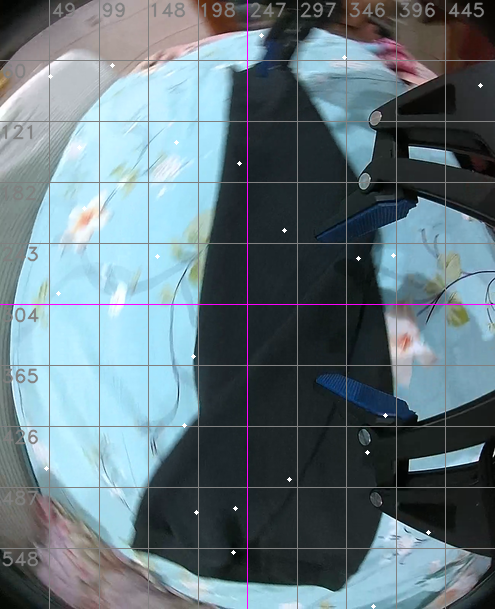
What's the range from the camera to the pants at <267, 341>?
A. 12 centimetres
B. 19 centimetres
B. 19 centimetres

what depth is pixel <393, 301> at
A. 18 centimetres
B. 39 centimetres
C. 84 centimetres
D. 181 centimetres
A. 18 centimetres

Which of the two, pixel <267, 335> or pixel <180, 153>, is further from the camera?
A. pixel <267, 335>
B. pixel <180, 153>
B. pixel <180, 153>

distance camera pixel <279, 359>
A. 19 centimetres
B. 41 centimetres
A. 19 centimetres

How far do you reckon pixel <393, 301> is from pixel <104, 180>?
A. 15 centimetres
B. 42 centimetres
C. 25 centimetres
B. 42 centimetres

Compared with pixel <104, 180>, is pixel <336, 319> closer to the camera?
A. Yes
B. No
A. Yes

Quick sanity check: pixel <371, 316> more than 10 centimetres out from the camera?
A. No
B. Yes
B. Yes

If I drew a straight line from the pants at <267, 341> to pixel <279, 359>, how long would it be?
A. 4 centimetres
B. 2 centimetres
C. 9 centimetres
B. 2 centimetres

